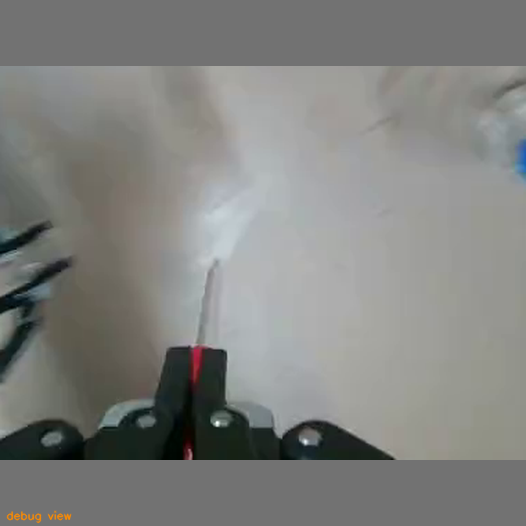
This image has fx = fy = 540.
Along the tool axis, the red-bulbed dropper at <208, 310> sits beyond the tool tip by 0.352 m.
